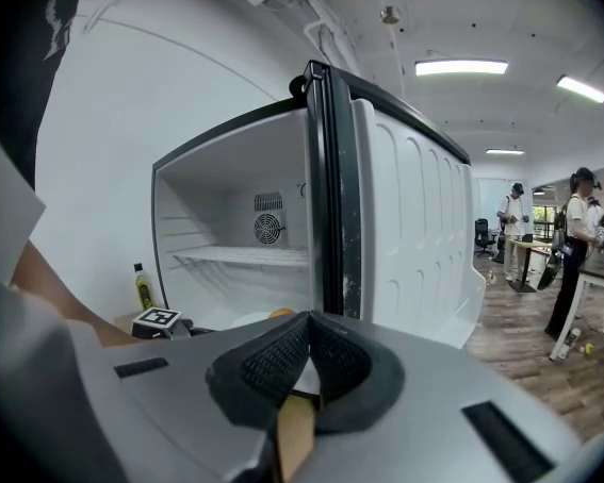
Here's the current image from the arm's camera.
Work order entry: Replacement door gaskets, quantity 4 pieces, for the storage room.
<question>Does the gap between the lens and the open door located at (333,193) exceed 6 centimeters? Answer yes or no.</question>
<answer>Yes.</answer>
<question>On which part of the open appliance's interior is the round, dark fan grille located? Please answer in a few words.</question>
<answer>On the back wall.</answer>
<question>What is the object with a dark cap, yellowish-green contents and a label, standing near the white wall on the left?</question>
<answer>It is a bottle.</answer>
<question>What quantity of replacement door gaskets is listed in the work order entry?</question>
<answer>The work order entry lists 4 pieces.</answer>
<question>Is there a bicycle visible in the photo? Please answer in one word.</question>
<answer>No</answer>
